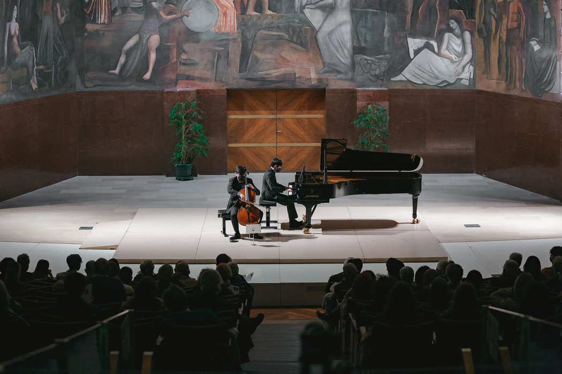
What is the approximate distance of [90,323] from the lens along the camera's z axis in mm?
9937

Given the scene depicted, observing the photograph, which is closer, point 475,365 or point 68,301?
point 475,365

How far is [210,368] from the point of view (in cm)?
997

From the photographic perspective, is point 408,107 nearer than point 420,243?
No

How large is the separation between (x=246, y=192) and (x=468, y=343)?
10.4 meters

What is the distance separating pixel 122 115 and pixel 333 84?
468 cm

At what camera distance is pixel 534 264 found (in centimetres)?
1412

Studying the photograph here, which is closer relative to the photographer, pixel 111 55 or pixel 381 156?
pixel 381 156

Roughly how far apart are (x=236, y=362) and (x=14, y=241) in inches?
449

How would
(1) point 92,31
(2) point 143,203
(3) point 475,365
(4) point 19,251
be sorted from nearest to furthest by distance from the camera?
(3) point 475,365
(4) point 19,251
(2) point 143,203
(1) point 92,31

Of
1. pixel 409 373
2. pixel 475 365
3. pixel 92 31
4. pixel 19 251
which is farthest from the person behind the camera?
pixel 92 31

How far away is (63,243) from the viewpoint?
21453 mm

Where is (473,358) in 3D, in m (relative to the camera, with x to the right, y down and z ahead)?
(1.16, 1.03, 9.37)

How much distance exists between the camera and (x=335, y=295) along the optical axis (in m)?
13.7

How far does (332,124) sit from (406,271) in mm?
21651

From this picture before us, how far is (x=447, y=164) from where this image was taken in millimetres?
34937

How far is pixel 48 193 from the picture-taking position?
29953 mm

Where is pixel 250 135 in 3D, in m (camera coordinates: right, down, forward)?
(-0.69, -1.16, 35.47)

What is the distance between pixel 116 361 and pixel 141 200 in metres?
19.5

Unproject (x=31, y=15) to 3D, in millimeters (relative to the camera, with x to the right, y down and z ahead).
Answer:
(-4649, -3201, 29156)

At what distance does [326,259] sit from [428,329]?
32.1 ft

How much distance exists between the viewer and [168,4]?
110 feet

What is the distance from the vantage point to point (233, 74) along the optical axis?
34125 mm
